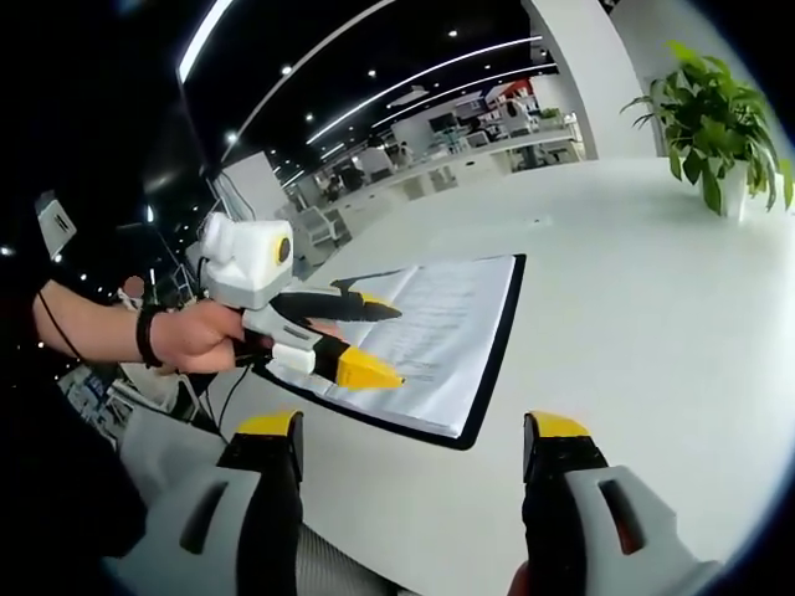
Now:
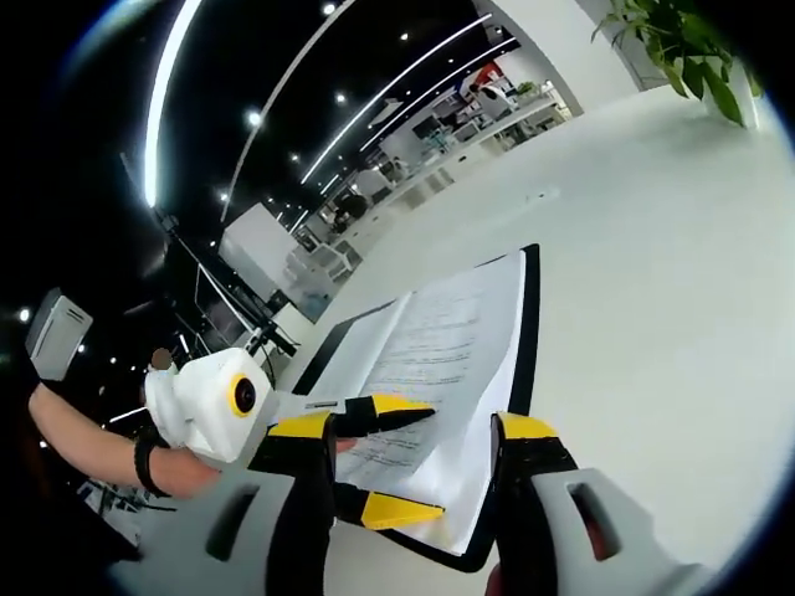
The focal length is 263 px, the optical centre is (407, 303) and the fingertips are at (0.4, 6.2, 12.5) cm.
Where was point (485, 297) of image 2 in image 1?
[480, 282]
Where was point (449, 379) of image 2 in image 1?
[449, 327]
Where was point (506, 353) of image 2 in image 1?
[489, 328]
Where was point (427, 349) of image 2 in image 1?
[433, 306]
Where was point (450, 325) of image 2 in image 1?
[452, 295]
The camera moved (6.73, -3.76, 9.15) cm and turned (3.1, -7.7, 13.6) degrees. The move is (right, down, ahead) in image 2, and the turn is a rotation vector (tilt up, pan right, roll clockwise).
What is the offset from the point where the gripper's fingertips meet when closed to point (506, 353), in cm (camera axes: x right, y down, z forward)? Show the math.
Same point in image 1: (489, 328)
Lens distortion: too large to triangulate
Estimated depth ≈ 19.4 cm
Right of the camera ≈ 7.8 cm
Down from the camera ≈ 3.9 cm
From the fingertips = (right, down, depth) − fingertips = (7.8, 3.9, 19.4) − (0.4, 6.2, 12.5) = (7.4, -2.3, 6.9) cm
Between the fingers? no
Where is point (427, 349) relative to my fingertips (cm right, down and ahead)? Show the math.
Same point in image 1: (433, 306)
Lens distortion: small
Corrected for the turn = (433, 306) rotated by (-3.1, 7.7, -13.6) degrees = (471, 310)
Shift in x = 471 − 427 = 44 px
Pixels from centre = 471 − 407 = 64 px
Depth = (focal length × move right − pixels from centre × move ahead) / shift = (263 × 6.73 − 64 × 9.15) / 44 = (1769.99 − 585.6) / 44 = 1184.39 / 44 = 26.9 cm
Right of the camera = (x − centre x) × depth / focal length = (427 − 407) × 26.9 / 263 = 2.0 cm
Down from the camera = (y − centre y) × depth / focal length = (349 − 303) × 26.9 / 263 = 4.7 cm
From the fingertips = (right, down, depth) − fingertips = (2.0, 4.7, 26.9) − (0.4, 6.2, 12.5) = (1.6, -1.5, 14.4) cm
Between the fingers? no
